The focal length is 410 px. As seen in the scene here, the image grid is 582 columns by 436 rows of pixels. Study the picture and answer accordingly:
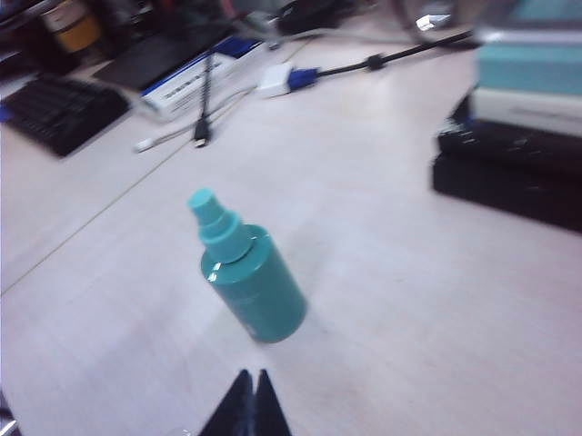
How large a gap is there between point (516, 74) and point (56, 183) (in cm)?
55.6

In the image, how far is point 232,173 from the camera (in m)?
0.443

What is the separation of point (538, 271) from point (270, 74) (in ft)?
1.366

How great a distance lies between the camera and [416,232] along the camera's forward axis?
30.8 centimetres

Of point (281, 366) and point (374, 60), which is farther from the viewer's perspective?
point (374, 60)

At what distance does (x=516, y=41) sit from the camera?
259 millimetres

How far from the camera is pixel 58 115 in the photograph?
0.655m

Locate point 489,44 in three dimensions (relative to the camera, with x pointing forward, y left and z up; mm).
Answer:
(270, -126, 112)

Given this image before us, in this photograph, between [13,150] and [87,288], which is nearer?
[87,288]

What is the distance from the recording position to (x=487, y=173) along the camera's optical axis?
28.6 centimetres

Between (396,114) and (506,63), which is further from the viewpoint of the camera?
(396,114)

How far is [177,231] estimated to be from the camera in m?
0.404

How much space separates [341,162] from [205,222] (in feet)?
0.667

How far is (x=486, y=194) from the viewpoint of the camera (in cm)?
29.5

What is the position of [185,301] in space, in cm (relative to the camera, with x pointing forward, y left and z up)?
(33.4, 8.9, -6.8)

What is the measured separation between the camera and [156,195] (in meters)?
0.461

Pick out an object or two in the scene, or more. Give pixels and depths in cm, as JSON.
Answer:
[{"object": "sprayer", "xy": [247, 282], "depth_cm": 23.9}]

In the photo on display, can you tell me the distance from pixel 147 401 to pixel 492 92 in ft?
1.025
